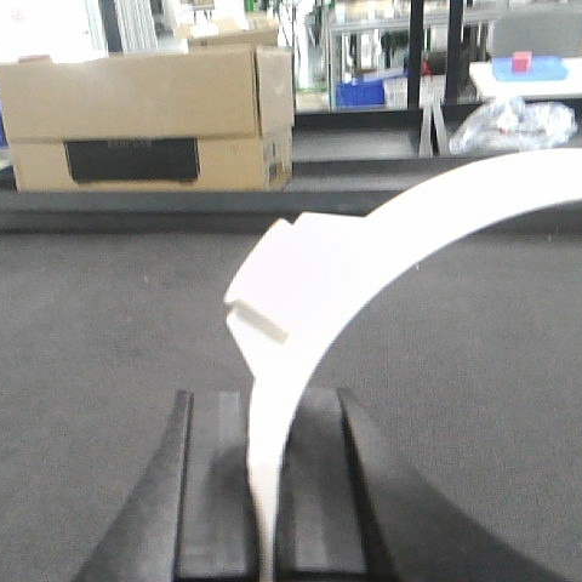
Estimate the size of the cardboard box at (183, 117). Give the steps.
Physical size: about 51.0 cm
Edge pixels: (3, 121), (292, 116)
Size in the image = sqrt((292 - 3)^2 + (121 - 116)^2) = 289 px
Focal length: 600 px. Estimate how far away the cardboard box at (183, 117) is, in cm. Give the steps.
Depth = focal length * physical size / size in the image = 600 * 51.0 / 289 = 105.9 cm
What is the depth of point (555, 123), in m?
1.519
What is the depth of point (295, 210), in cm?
97.8
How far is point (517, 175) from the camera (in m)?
0.104
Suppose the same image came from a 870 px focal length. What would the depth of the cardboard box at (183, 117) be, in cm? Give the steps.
Depth = focal length * physical size / size in the image = 870 * 51.0 / 289 = 153.5 cm
